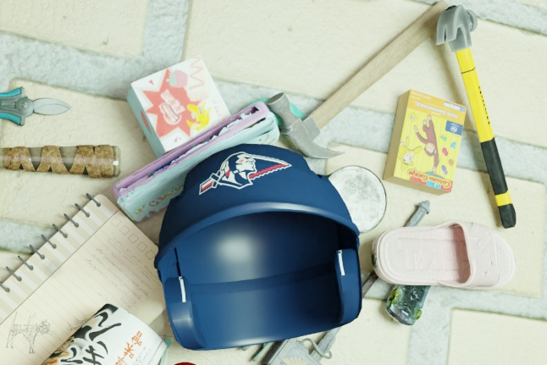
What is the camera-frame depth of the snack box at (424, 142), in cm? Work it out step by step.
Edges: (434, 96), (416, 188)
Real size across the view ≈ 13.2 cm
Size in the image = sqrt((434 - 416)^2 + (188 - 96)^2) = 94 px
Focal length ≈ 780 px
Distance = focal length * real size / size in the image = 780 * 13.2 / 94 = 109.5 cm
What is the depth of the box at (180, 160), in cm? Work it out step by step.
Edges: (120, 207), (274, 115)
Real size across the view ≈ 22.0 cm
Size in the image = sqrt((274 - 120)^2 + (207 - 115)^2) = 179 px
Distance = focal length * real size / size in the image = 780 * 22.0 / 179 = 95.9 cm
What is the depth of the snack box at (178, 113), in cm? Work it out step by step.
Edges: (139, 124), (215, 84)
Real size across the view ≈ 10.7 cm
Size in the image = sqrt((215 - 139)^2 + (124 - 84)^2) = 86 px
Distance = focal length * real size / size in the image = 780 * 10.7 / 86 = 97.0 cm
